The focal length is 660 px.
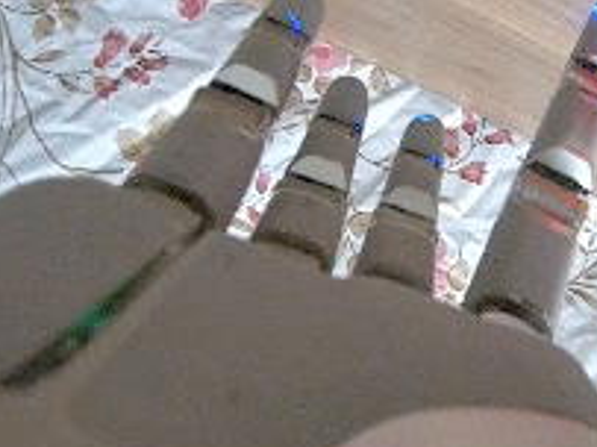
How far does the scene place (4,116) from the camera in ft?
1.828

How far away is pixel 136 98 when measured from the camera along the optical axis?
1.802ft

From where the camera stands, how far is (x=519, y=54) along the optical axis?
0.389 m

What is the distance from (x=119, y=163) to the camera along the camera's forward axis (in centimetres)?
54.5

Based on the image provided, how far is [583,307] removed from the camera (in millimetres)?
517

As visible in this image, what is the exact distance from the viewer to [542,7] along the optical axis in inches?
12.67

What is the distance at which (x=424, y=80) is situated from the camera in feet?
1.680

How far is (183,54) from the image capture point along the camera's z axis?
0.548m
